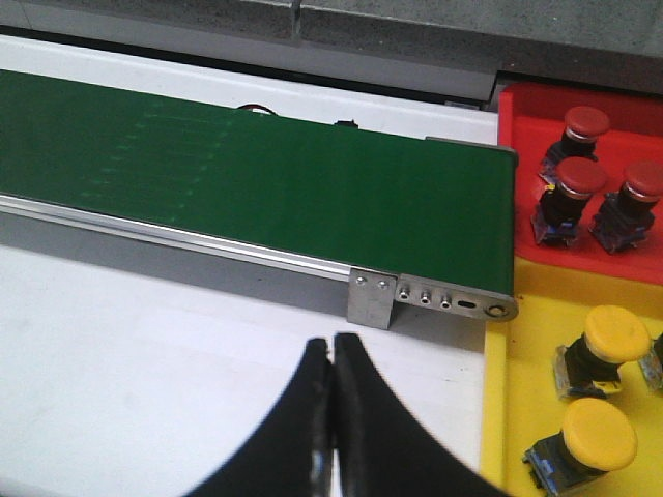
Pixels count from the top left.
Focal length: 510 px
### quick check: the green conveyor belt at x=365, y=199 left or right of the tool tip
right

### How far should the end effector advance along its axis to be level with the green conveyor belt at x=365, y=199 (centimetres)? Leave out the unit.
28.0

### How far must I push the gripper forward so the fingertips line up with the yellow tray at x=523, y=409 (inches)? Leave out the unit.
7.7

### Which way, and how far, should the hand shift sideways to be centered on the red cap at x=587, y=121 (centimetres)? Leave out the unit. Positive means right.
+21.9

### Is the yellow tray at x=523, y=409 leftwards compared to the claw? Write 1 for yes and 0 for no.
0

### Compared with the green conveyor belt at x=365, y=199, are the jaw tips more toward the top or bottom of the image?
bottom

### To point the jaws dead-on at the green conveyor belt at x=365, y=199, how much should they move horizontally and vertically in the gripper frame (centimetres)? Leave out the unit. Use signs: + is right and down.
[+2.4, +4.0]

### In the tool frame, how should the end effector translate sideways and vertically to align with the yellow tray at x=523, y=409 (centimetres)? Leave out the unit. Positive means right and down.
[+13.1, +16.7]

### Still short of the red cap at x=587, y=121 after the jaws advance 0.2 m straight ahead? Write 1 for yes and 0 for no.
1

